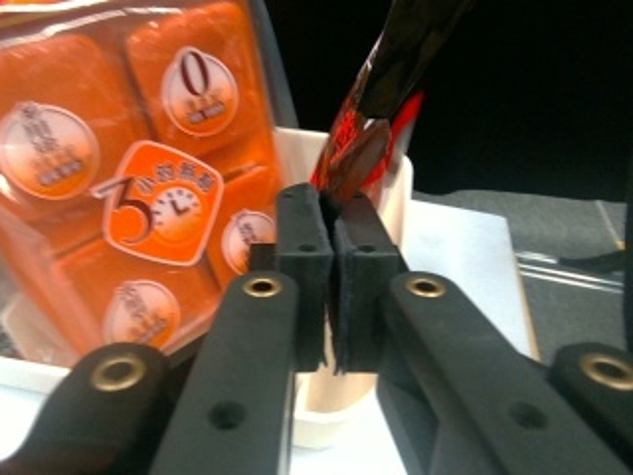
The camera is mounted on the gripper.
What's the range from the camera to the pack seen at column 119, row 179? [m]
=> 0.18 metres.
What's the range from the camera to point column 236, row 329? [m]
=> 0.07 metres.
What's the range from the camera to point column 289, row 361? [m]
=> 0.06 metres.
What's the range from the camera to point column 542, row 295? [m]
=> 1.17 metres.
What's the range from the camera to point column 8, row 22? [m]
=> 0.14 metres.
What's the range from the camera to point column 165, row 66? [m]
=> 0.18 metres.
